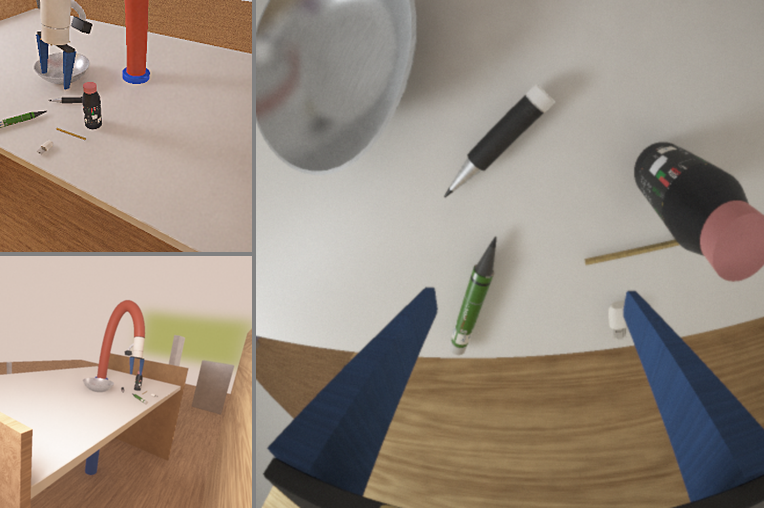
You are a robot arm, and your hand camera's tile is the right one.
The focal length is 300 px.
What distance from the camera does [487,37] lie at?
15.9 cm

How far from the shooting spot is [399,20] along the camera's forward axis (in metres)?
0.15

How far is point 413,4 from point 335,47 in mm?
107

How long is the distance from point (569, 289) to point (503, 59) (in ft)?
0.61

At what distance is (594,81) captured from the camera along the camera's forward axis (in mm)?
163

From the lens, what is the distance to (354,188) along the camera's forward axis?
23.4 cm

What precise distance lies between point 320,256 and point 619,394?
1.958 ft

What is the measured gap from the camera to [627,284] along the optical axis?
9.26 inches

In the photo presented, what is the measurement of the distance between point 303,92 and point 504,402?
665 millimetres

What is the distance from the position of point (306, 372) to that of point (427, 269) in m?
2.70

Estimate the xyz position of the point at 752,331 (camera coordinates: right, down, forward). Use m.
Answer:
(0.594, 0.207, 0.547)

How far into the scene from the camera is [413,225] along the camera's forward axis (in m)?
0.24

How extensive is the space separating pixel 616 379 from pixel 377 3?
72.5 centimetres

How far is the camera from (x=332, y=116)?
0.641 ft

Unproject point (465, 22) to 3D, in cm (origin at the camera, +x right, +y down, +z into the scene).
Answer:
(-3.3, -15.4, 15.5)

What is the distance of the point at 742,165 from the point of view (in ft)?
0.55

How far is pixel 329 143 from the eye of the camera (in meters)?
0.19

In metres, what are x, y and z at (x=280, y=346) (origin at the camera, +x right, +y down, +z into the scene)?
(-1.992, 0.828, 1.948)
